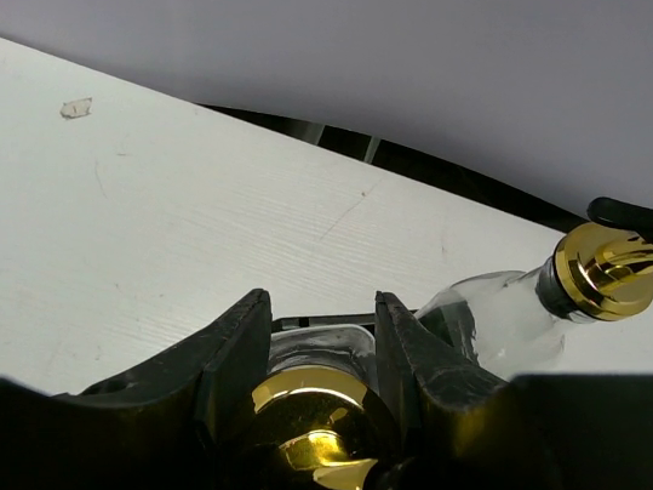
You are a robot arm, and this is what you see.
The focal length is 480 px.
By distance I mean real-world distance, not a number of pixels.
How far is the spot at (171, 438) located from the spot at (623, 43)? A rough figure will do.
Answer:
About 404 mm.
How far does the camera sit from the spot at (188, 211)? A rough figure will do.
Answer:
About 437 mm.
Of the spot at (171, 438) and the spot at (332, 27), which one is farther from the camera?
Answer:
The spot at (332, 27).
